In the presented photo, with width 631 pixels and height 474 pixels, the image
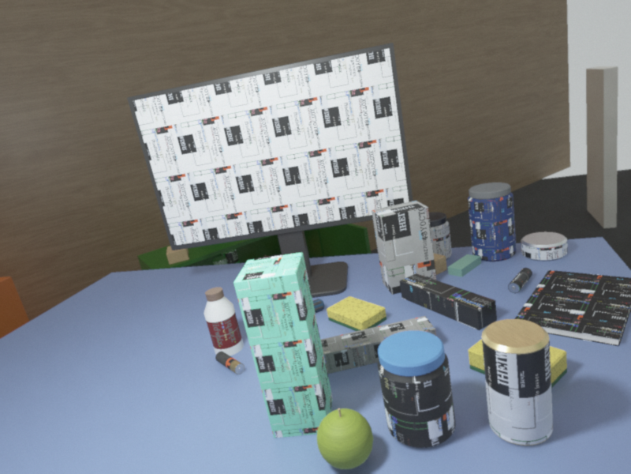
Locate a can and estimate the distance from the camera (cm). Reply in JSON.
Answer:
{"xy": [518, 381], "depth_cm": 46.6}

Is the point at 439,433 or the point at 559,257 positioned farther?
the point at 559,257

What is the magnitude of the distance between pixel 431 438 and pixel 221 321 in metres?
0.400

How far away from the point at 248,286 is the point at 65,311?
2.808 ft

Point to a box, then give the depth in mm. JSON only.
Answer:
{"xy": [449, 301], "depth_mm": 760}

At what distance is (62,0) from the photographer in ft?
7.825

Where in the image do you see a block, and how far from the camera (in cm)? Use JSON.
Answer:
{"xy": [464, 265], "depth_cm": 92.7}

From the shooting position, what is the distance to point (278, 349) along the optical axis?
53.5cm

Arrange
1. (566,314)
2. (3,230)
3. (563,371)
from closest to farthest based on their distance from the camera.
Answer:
1. (563,371)
2. (566,314)
3. (3,230)

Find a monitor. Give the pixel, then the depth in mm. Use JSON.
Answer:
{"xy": [278, 153], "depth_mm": 946}

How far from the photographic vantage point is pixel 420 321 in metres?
0.714

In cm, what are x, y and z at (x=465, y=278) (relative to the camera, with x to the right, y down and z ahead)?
(29.9, 8.2, 90.8)

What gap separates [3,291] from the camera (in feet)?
6.026

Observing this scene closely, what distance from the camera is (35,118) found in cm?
240.0

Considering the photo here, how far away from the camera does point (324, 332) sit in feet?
2.653

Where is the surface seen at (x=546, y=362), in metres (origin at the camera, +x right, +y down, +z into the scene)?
(0.237, 0.128, 0.467)

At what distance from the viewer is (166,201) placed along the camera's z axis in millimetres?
1001

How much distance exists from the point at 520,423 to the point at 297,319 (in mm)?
261

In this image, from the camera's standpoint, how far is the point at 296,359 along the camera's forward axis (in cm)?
53.7

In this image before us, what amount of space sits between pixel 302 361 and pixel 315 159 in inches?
20.01

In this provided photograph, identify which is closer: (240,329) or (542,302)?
(542,302)
